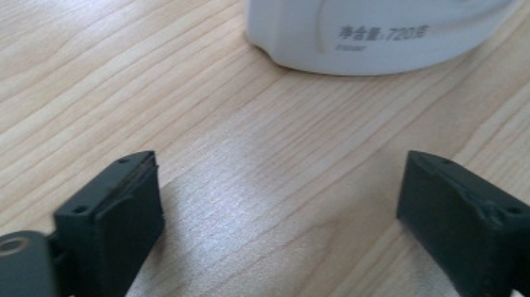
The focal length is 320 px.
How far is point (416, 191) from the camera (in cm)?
8.3
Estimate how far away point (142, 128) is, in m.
0.12
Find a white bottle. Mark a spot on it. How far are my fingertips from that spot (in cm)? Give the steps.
Where the fingertips would meet: at (288, 179), depth: about 11.2 cm
White bottle: at (325, 36), depth: about 10.7 cm
Forward = object depth - fingertip depth = 10.7 - 11.2 = -0.5 cm
Right of the fingertips: about 1.2 cm
Down from the fingertips: about -4.9 cm
Total distance = sqrt(forward^2 + right^2 + down^2) = sqrt((-0.5)^2 + 1.2^2 + (-4.9)^2) = 5.1 cm
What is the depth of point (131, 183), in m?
0.07
